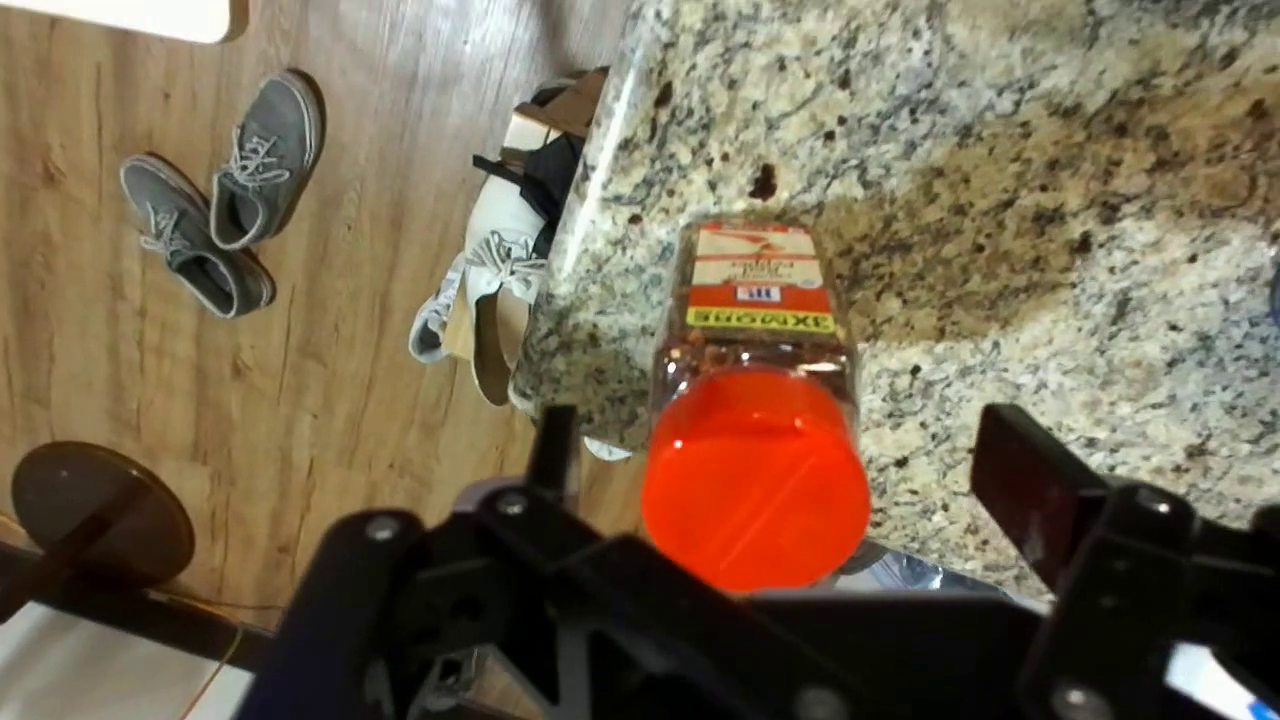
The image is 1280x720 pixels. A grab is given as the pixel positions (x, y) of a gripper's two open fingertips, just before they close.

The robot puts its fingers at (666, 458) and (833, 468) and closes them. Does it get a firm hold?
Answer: No

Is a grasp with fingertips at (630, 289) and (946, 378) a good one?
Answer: No

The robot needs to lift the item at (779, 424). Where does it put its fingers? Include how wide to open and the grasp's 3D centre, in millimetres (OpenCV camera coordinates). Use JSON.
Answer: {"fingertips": [[612, 420], [894, 439]], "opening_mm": 76, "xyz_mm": [29, 19, 200]}

